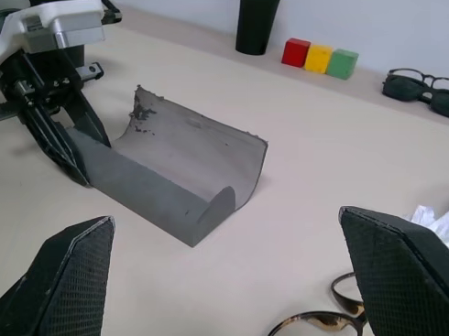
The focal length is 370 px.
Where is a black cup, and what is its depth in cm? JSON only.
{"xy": [256, 20], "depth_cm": 66.0}
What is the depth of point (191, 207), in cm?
25.3
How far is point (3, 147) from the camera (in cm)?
32.6
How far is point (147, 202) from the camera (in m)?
0.272
